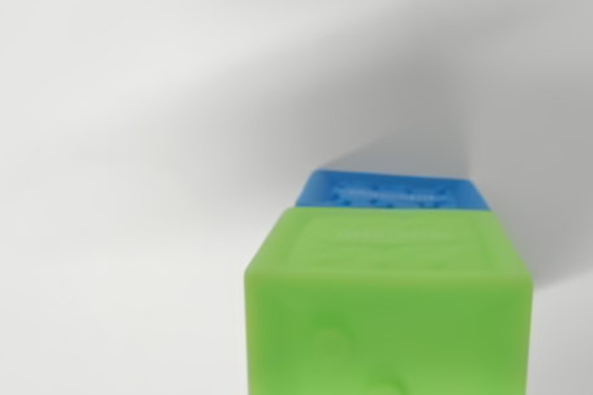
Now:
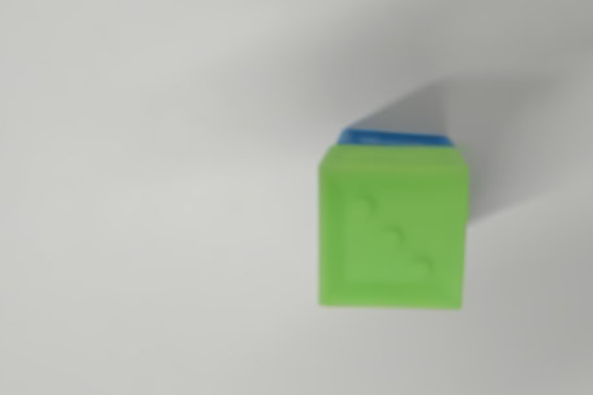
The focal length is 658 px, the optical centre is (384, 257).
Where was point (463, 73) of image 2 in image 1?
[495, 86]
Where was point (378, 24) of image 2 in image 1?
[365, 11]
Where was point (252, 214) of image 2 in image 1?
[181, 293]
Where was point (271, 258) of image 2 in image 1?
[212, 356]
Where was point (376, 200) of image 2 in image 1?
[354, 330]
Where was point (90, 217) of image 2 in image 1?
out of view
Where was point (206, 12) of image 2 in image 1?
out of view
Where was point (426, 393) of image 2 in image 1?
out of view
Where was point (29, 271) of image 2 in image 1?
out of view
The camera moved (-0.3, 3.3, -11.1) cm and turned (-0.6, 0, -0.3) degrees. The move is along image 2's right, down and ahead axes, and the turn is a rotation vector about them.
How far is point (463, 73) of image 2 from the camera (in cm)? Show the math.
Same point in image 1: (495, 86)
Lens distortion: small
With the camera's turn undone = (495, 86) rotated by (0.6, 0, 0.3) degrees = (496, 79)
Disparity in x = 496 - 463 = 33 px
Pixels from centre = 496 - 384 = 112 px
Depth = (focal length × move right - pixels from centre × move ahead) / disparity = (658 × (-0.3) - 112 × (-11.1)) / 33 = (-197.4 - (-1243.2)) / 33 = 1045.8 / 33 = 31.7 cm
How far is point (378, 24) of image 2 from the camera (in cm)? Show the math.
Same point in image 1: (365, 11)
Lens distortion: small
With the camera's turn undone = (365, 11) rotated by (0.6, 0, 0.3) degrees = (366, 3)
Disparity in y = 3 - 24 = -21 px
Pixels from centre = 3 - 257 = -254 px
Depth = (focal length × move down - pixels from centre × move ahead) / disparity = (658 × 3.3 - (-254) × (-11.1)) / (-21) = (2171.4 - 2819.4) / (-21) = -648 / (-21) = 30.9 cm
